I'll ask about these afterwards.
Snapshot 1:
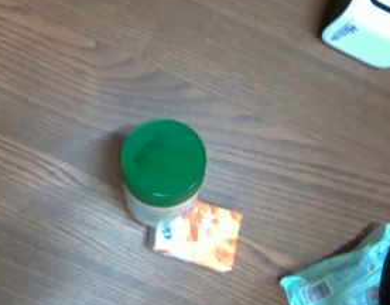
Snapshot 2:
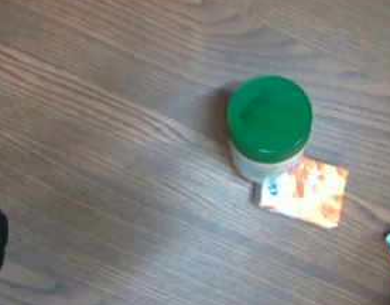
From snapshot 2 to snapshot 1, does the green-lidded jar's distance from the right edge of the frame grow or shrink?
grow
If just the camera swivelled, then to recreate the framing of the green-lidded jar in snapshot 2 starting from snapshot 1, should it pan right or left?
left
